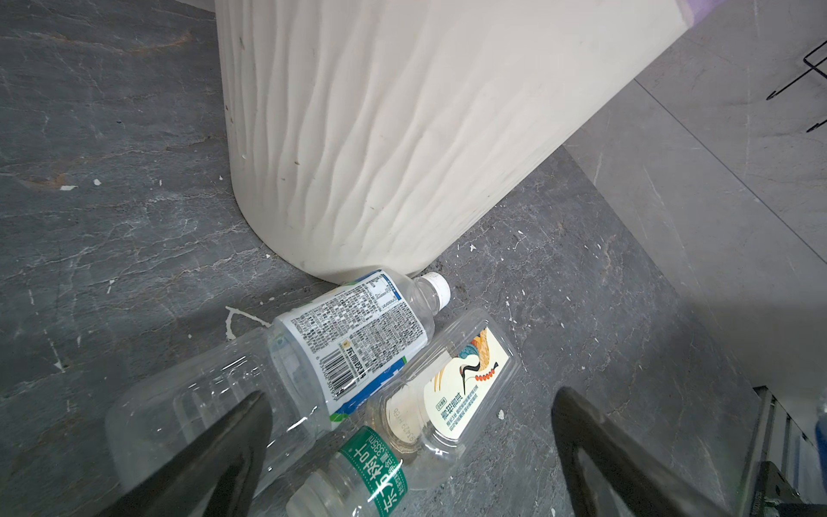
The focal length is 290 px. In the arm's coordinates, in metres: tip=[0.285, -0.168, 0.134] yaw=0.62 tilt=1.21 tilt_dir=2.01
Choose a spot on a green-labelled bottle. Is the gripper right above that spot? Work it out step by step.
Green-labelled bottle: at (371, 470)
Spot straight below the gripper: (342, 450)
Offset right in the picture ≈ 0.015 m
Offset up in the picture ≈ -0.008 m
Picture right, in the arm's axes = (cos(yaw), sin(yaw)) = (cos(0.62), sin(0.62)) = (0.814, 0.581)
Picture up, in the arm's axes = (-sin(yaw), cos(yaw)) = (-0.581, 0.814)
Move = offset right · picture right + offset up · picture up = 0.015 · (0.814, 0.581) + (-0.008) · (-0.581, 0.814) = (0.017, 0.002) m
New position = tip + move = (0.285, -0.168) + (0.017, 0.002) = (0.302, -0.166) m
Distance to move = √(0.017² + 0.002²) = 0.017 m
Lined up (within 0.02 m)? 0.017 < 0.02, so yes
